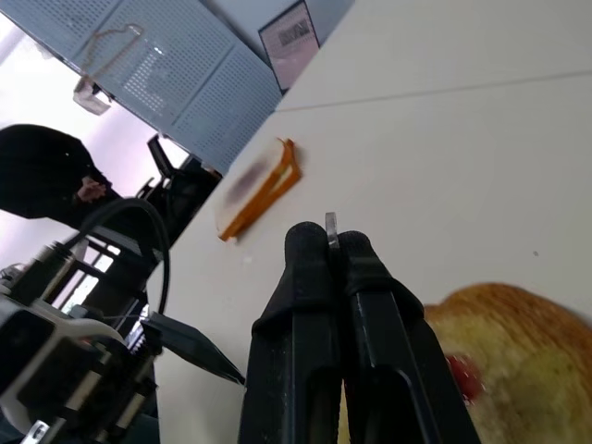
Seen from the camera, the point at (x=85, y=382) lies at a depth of 0.200 metres.
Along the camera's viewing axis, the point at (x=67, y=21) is 1.170 metres out.
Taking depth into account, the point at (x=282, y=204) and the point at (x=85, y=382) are 0.273 metres apart.
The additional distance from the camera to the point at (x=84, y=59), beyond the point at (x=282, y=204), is 0.796 metres.
